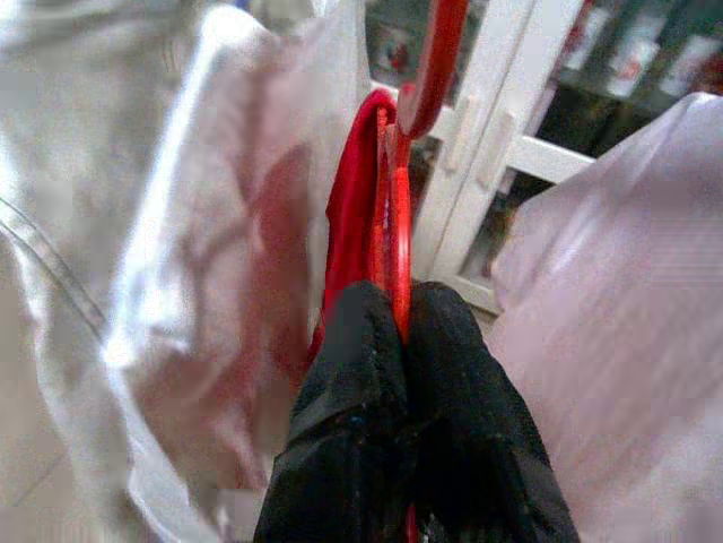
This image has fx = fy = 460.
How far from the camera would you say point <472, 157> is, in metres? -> 0.872 m
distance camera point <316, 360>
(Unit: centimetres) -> 7.1 cm
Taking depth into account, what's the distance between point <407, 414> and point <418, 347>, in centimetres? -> 1.1 cm
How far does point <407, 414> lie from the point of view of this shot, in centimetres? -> 6.5 cm
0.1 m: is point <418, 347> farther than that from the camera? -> Nope
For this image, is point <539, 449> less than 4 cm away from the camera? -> Nope
